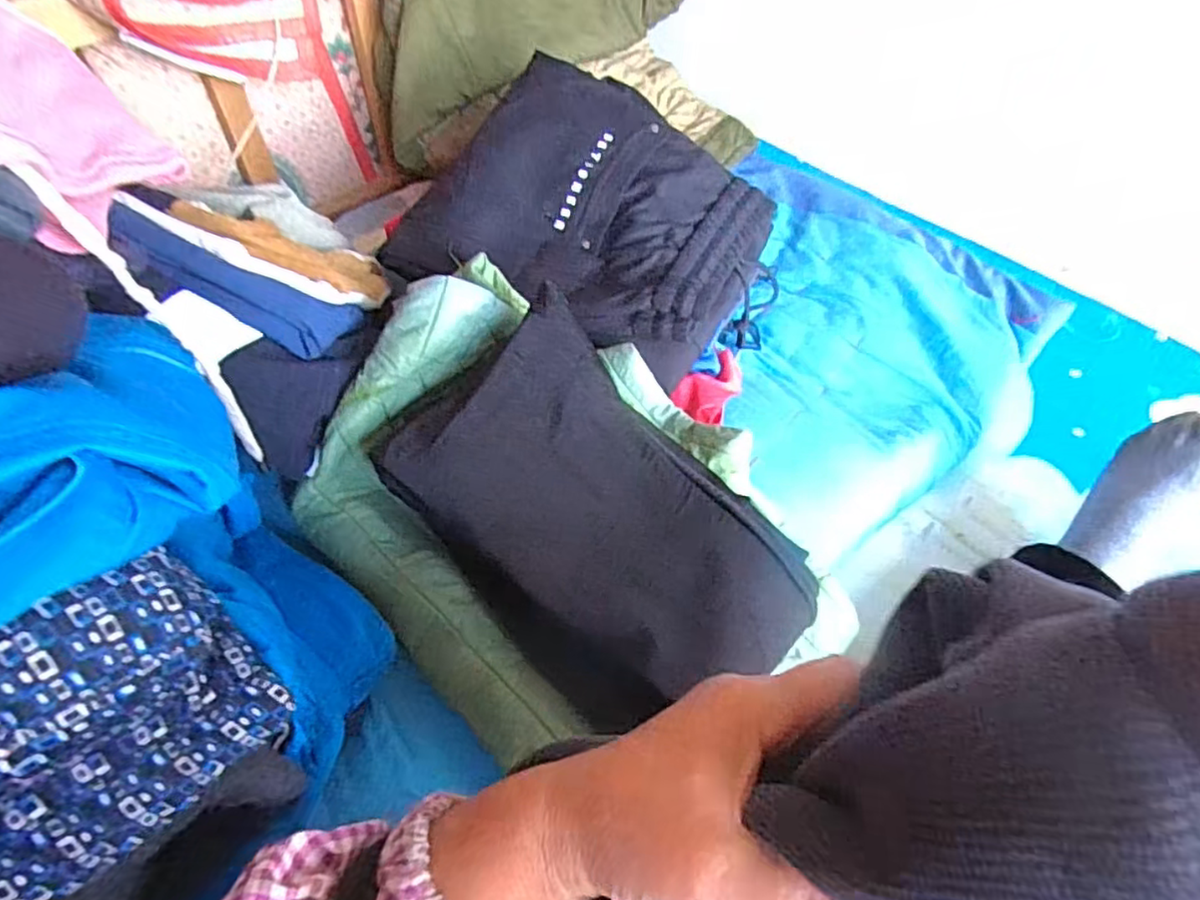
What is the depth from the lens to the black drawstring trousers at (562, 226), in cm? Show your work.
Edges: (464, 147), (718, 333)
Physical size parallel to the image plane: about 30.6 cm
Apparent size = sqrt((718 - 464)^2 + (333 - 147)^2) = 315 px
Focal length: about 640 px
Distance from the camera = focal length * physical size / apparent size = 640 * 30.6 / 315 = 62.2 cm
